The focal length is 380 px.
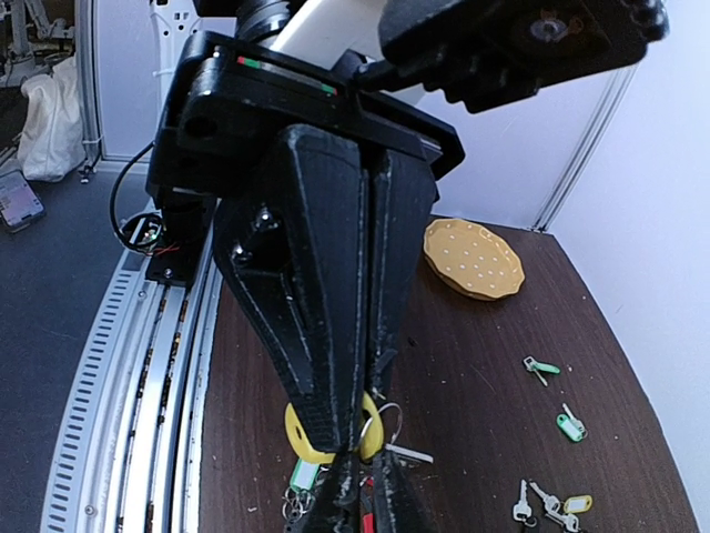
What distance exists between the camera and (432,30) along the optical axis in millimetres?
63

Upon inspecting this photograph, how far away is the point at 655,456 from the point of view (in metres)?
0.420

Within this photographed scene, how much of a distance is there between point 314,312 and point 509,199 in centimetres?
82.6

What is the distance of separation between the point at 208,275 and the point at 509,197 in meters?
0.664

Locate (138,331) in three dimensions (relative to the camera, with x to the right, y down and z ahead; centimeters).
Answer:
(-26.7, 8.2, 39.6)

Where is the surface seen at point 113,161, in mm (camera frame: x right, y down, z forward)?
(-480, -198, 609)

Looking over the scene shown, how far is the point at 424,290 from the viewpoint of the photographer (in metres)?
0.574

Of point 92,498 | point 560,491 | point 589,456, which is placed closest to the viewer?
point 92,498

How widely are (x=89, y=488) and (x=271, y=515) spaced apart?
7.23 inches

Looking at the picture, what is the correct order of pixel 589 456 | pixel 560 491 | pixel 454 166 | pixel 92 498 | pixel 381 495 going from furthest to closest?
pixel 589 456
pixel 560 491
pixel 92 498
pixel 454 166
pixel 381 495

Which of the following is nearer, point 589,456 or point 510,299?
point 589,456

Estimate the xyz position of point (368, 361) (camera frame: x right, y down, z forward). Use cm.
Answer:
(0.2, 2.4, 9.2)

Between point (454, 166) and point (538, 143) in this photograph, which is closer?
point (454, 166)

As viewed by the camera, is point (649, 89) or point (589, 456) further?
point (649, 89)

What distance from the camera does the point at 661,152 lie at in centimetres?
53.0

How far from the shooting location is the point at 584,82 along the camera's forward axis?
0.622 meters

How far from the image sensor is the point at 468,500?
0.346 m

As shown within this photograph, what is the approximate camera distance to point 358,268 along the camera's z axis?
0.091 m

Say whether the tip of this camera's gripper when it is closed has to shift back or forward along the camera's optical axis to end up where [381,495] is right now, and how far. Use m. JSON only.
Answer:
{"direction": "back", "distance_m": 0.022}

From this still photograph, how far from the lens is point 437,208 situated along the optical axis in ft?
2.668

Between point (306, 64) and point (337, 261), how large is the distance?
0.198 ft

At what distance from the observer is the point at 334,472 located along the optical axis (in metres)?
0.078

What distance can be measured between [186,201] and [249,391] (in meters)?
0.259

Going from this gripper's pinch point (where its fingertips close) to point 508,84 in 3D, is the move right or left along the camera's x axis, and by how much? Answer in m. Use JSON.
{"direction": "right", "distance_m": 0.034}

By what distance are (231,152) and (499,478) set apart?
1.455 feet

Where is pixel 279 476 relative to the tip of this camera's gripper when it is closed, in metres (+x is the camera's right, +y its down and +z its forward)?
(-0.082, 0.157, 0.236)

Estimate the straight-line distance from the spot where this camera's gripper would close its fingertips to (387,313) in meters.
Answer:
0.042
